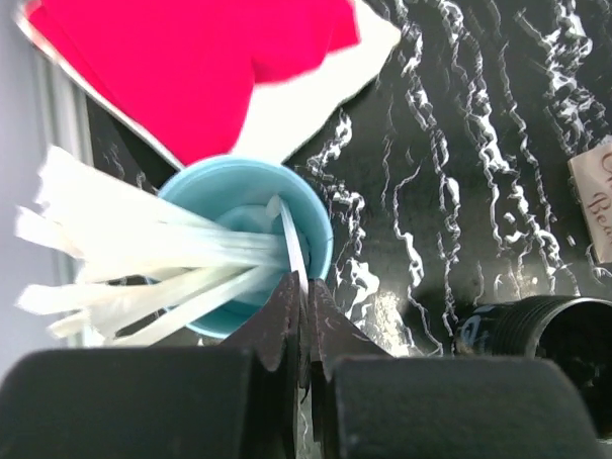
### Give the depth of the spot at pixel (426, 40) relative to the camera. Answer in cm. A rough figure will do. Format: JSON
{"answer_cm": 42}

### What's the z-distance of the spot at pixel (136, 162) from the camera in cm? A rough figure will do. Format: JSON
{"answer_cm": 38}

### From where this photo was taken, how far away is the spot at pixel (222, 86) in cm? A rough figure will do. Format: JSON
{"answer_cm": 32}

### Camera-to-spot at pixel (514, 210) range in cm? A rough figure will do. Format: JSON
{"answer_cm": 40}

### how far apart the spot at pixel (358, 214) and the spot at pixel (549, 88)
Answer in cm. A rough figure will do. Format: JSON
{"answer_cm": 25}

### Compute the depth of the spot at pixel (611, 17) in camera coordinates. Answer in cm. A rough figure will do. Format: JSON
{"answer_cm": 43}

